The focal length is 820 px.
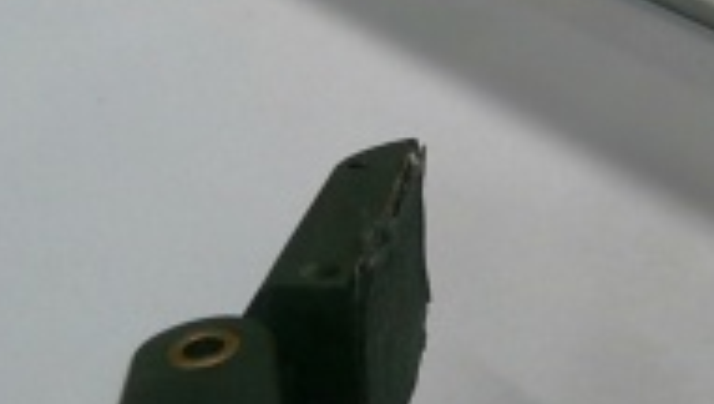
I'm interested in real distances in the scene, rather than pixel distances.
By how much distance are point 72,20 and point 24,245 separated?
0.069m

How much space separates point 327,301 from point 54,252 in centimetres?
10.9

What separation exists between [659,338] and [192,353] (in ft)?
0.324

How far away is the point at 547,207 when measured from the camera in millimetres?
165

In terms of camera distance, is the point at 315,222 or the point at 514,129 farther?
the point at 514,129

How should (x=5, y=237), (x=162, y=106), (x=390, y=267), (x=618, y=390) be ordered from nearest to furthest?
(x=390, y=267) < (x=618, y=390) < (x=5, y=237) < (x=162, y=106)

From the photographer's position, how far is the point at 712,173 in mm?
167

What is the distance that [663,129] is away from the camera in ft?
0.582

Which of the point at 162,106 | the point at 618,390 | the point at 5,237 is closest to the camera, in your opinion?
the point at 618,390

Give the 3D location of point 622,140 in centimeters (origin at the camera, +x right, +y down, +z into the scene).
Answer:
(6.0, -1.4, 17.6)

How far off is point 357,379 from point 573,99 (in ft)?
0.421

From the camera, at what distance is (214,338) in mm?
74

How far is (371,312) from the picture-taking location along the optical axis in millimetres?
75

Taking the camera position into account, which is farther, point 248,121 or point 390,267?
point 248,121

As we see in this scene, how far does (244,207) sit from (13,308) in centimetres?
4.3

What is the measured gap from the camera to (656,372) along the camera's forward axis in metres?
0.140

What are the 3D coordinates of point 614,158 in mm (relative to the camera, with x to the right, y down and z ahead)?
(57, -9, 173)

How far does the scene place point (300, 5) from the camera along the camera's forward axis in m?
0.215

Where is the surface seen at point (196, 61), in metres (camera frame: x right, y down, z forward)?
(-0.037, -0.034, 0.203)

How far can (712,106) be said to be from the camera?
18.1 centimetres

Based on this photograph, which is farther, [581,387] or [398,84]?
[398,84]

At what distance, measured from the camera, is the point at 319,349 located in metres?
0.074
